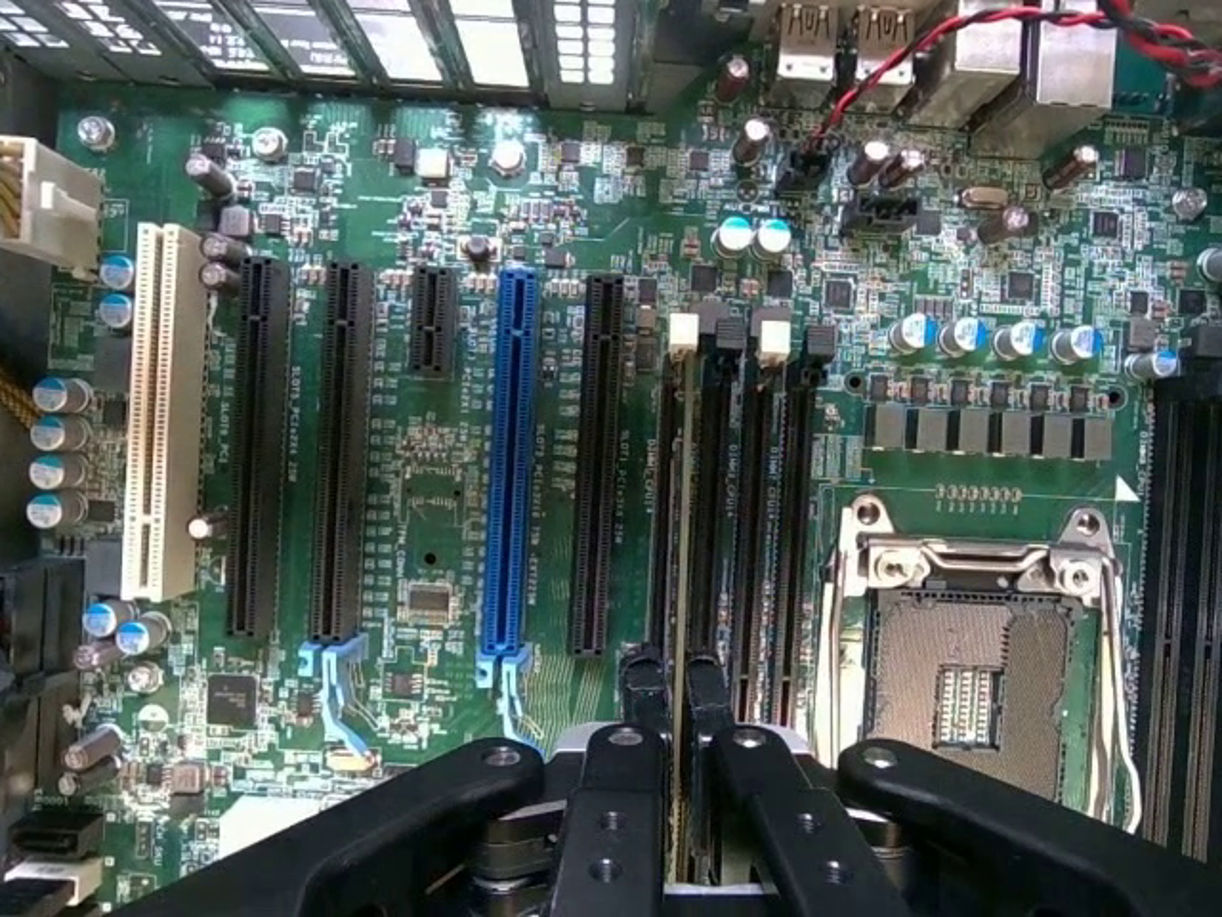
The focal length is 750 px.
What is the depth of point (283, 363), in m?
0.181
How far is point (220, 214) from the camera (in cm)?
18.2
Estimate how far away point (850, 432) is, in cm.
18.6
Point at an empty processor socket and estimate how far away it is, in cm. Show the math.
Pixel: (974, 671)
Edge pixels: (818, 640), (1096, 662)
Apparent span = √((1096 - 818)² + (662 - 640)²) = 279 px
Physical span ≈ 7.2 cm
Distance from the camera = focal length × physical span / apparent span = 750 × 7.2 / 279 = 19.4 cm
